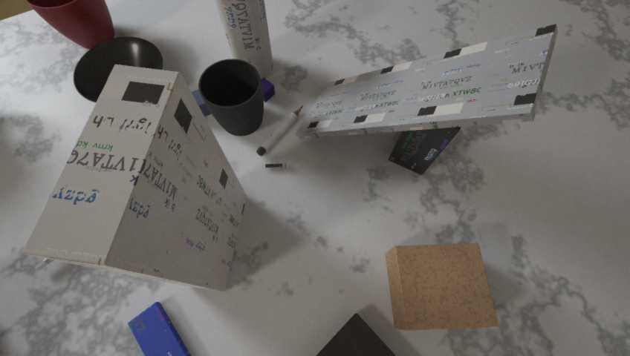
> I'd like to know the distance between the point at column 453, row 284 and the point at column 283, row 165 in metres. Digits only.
0.222
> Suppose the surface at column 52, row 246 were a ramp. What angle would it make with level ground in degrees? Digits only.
0
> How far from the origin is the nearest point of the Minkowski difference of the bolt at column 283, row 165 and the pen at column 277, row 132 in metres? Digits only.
0.012
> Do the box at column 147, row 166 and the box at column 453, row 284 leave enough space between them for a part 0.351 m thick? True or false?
false
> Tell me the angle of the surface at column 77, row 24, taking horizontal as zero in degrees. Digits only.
83
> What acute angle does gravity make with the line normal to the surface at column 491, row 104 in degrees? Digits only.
43
